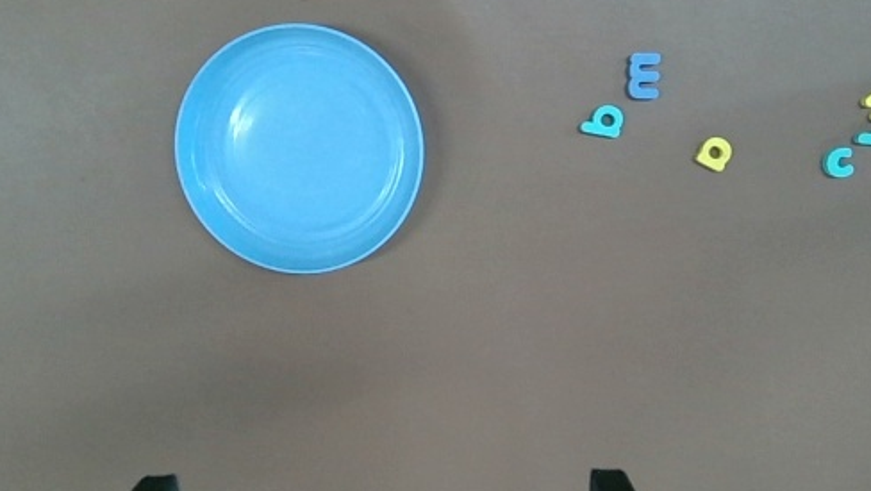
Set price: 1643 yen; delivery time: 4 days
Q: Judging by the image, how wide do you think the round blue plate at pixel (302, 149) is? Reply in plain English.
A: In reality, the round blue plate at pixel (302, 149) is 19.7 cm wide.
Q: What's the distance to the round blue plate at pixel (302, 149) from the camera position? Reply in plain English.
A: The distance between the lens and the round blue plate at pixel (302, 149) is 56.6 cm.
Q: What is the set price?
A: The set price is 1643 yen.
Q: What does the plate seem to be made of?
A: Shiny plastic or glazed ceramic
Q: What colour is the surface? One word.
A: Brown
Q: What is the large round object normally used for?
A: Serving or holding food
